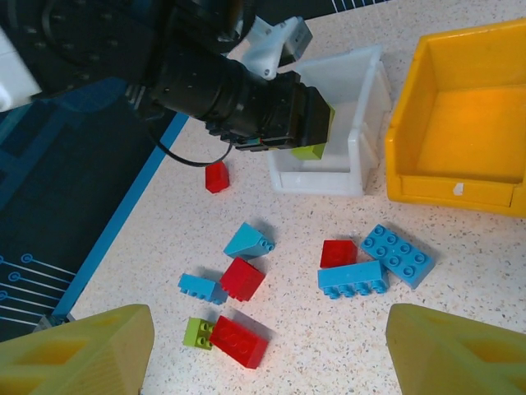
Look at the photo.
The gripper is over the blue lego at <404, 259> and must go to the red cube at <216, 173>. Which way across the image should it move, right or left? -> Left.
To nest the blue lego at <404, 259> onto the red lego at <242, 279>, which horizontal direction must the blue lego at <404, 259> move as the camera sees it: left or right? -> Left.
If objects were handed over in order from the top of the image to the bottom, which of the blue lego at <404, 259> or the red cube at <216, 173> would be handed over first? -> The red cube.
If a function returns true when its first argument is farther from the camera, does `check(the blue lego at <404, 259>, the red cube at <216, 173>)` return true? -> No.
A laser rangefinder at the camera fires one pulse that strikes both the blue lego at <404, 259> and the red cube at <216, 173>. Does the reflection off the blue lego at <404, 259> come back earlier? -> Yes.
